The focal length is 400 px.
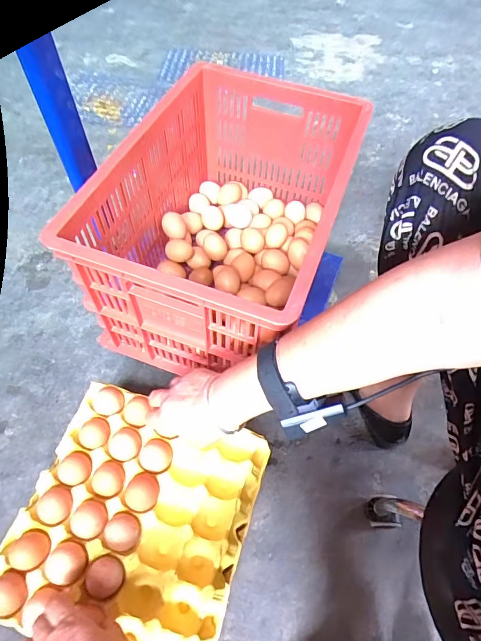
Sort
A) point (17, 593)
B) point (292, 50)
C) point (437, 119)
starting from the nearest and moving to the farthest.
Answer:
1. point (17, 593)
2. point (437, 119)
3. point (292, 50)

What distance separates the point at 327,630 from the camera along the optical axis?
57.2 centimetres

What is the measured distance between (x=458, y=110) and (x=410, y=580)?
132.5cm

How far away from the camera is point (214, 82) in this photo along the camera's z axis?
0.723 metres

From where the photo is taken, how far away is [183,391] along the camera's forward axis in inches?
18.15

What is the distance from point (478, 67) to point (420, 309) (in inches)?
59.76

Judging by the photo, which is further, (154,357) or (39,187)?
(39,187)

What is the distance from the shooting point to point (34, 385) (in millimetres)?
753

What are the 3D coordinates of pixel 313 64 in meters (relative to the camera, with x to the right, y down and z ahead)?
(0.266, -0.934, 1.453)

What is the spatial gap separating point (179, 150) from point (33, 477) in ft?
2.062

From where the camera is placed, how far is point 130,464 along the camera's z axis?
55.0 centimetres

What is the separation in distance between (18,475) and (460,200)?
29.39 inches

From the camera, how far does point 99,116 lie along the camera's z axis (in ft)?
4.128

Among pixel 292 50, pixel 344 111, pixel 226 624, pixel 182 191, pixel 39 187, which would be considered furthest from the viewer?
pixel 292 50

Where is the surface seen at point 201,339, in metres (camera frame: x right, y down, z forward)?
(-0.054, 0.027, 0.551)

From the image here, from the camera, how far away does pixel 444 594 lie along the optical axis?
42.8 cm

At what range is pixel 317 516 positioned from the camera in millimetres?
652

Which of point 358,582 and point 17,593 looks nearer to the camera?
point 17,593

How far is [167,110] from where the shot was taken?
2.061ft

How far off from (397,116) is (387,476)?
1.092m

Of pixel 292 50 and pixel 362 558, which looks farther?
pixel 292 50

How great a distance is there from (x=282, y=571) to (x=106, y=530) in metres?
0.288

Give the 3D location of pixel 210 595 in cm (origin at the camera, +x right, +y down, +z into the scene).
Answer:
(-3.6, 32.7, 47.3)
